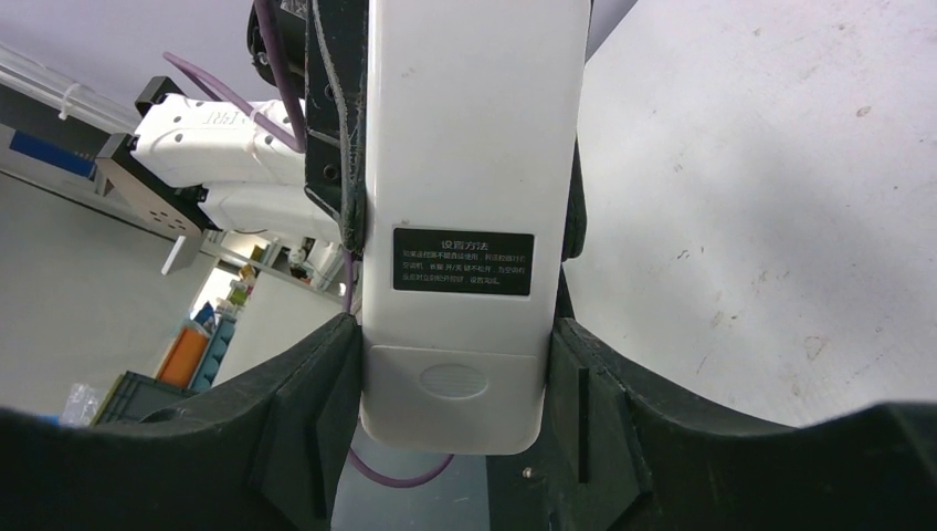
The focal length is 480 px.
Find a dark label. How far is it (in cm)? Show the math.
Location: (446, 260)
Edge pixels: (393, 259), (531, 265)
Span in pixels = sqrt((531 - 393)^2 + (265 - 259)^2) = 138 px
Real span ≈ 3.6 cm
Distance from the camera = focal length * real span / span in pixels = 480 * 3.6 / 138 = 12.5 cm
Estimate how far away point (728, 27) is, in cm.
40.5
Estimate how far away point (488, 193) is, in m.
0.12
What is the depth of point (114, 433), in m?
0.04
